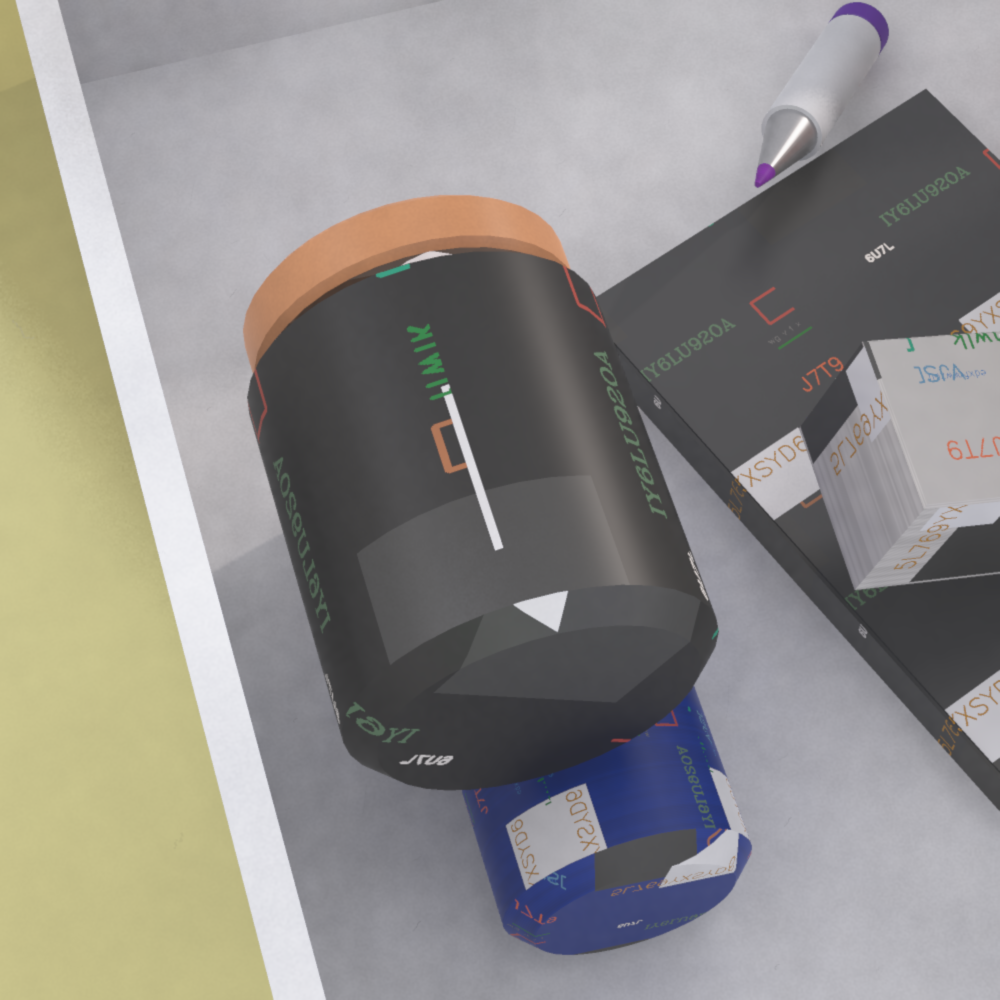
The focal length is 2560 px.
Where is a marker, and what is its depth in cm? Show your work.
Position in the image: (820, 88)
Edge pixels: (790, 80), (840, 114)
Apparent size = sqrt((840 - 790)**2 + (114 - 80)**2) = 60 px
Real size ~ 1.7 cm
Depth = focal length * real size / apparent size = 2560 * 1.7 / 60 = 72.5 cm
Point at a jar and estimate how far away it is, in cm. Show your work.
Position in the image: (469, 497)
Edge pixels: (372, 209), (560, 770)
Apparent size = sqrt((560 - 372)**2 + (770 - 209)**2) = 592 px
Real size ~ 13.1 cm
Depth = focal length * real size / apparent size = 2560 * 13.1 / 592 = 56.6 cm
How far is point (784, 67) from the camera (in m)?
0.753
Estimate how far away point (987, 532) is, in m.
0.599
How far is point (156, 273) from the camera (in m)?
0.719
